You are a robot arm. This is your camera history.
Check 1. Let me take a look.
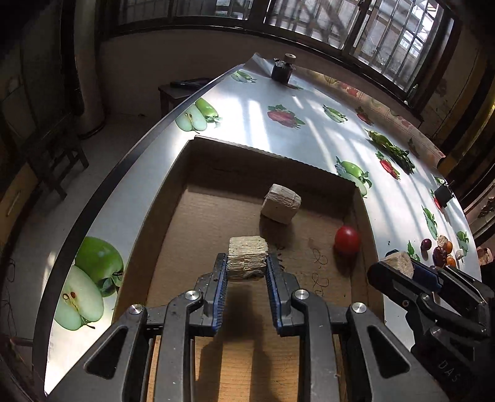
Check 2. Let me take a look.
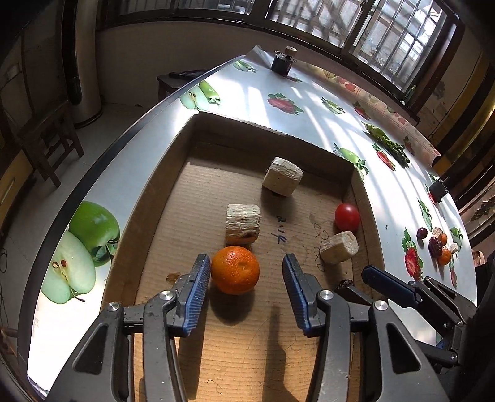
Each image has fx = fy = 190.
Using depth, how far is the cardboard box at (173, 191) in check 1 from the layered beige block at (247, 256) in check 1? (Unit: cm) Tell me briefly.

Roughly 9.8 centimeters in a straight line.

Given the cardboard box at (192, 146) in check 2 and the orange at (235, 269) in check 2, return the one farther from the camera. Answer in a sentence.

I think the cardboard box.

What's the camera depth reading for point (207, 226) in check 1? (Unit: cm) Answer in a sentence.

It's roughly 17.1 centimeters from the lens.

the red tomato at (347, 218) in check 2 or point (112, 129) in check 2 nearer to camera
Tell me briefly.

Closer: the red tomato at (347, 218) in check 2

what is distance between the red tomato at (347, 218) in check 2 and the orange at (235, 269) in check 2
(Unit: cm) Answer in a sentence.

It's about 12.8 centimeters.

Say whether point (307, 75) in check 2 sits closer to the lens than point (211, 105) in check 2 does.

No.

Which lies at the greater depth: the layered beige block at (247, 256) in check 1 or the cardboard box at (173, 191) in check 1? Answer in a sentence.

My answer is the cardboard box.

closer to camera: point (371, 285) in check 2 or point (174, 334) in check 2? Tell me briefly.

Point (174, 334) in check 2, I think.

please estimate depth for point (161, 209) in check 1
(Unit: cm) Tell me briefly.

Looks like 14.6 centimeters.

